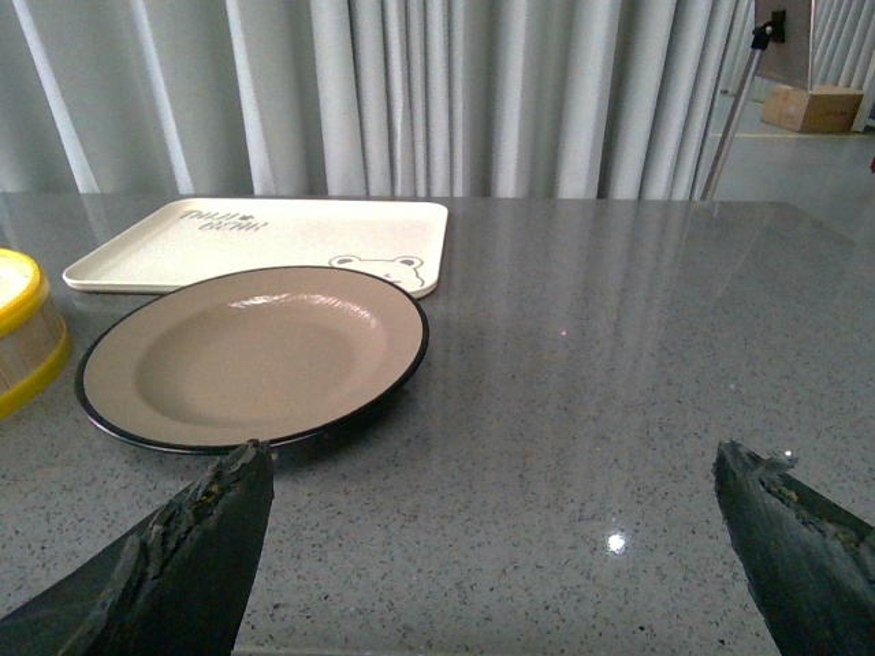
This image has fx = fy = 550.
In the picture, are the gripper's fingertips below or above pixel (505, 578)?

Above.

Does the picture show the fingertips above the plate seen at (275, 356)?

No.

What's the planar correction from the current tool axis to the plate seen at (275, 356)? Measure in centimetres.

Left: 12.7 centimetres, down: 14.1 centimetres.

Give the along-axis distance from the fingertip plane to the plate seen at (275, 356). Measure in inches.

10.2 inches.

